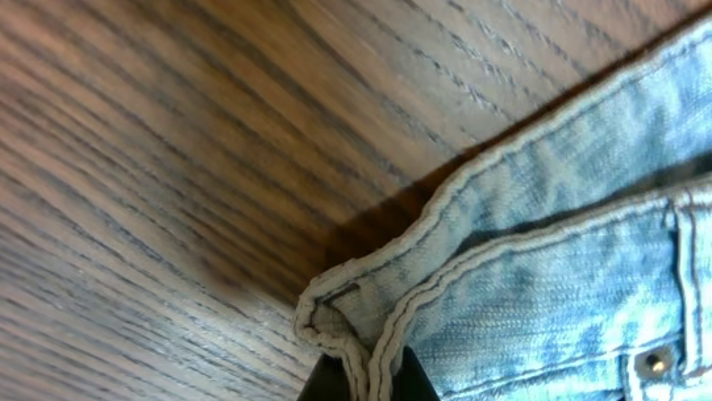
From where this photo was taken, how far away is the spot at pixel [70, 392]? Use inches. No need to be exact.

Around 4 in.

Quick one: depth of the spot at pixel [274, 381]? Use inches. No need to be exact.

Around 4 in.

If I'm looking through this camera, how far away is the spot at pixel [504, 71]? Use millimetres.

Around 85 mm.

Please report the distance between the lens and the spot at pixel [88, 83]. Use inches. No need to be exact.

Around 3 in.

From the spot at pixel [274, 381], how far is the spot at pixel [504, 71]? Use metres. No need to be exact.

Around 0.09 m.

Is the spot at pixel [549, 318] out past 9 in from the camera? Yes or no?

No.

